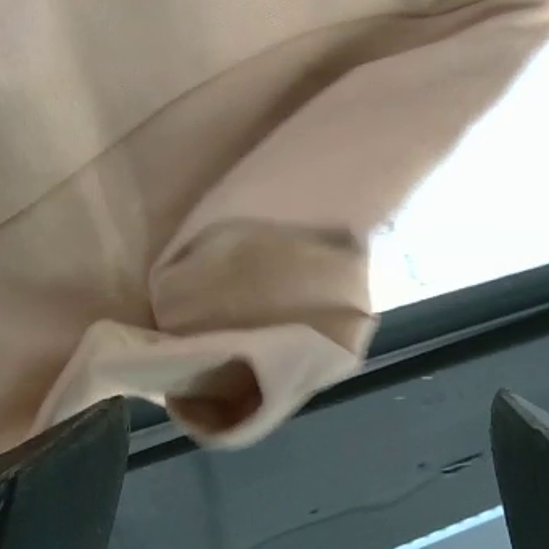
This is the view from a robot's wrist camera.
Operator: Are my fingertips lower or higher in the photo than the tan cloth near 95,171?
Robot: lower
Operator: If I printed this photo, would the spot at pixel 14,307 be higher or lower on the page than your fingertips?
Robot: higher
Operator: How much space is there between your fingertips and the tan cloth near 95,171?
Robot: 3.8 in
